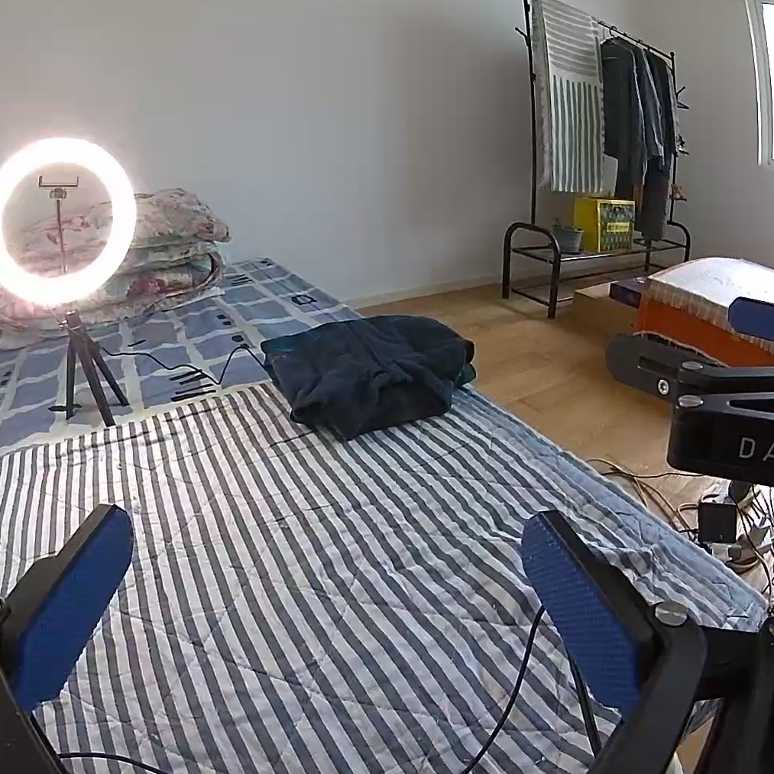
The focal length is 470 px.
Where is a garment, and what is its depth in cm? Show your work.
Pixel: (382, 372)
Opposite edges: (284, 396), (473, 344)
Span in the image = √((473 − 284)² + (396 − 344)²) = 196 px
Real span ≈ 31.7 cm
Depth = focal length × real span ÷ span in the image = 470 × 31.7 ÷ 196 = 76.0 cm
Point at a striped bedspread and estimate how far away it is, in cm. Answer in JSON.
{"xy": [314, 630], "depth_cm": 38.9}
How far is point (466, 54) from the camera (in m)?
1.810
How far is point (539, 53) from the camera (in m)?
1.590
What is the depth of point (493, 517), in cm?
49.9
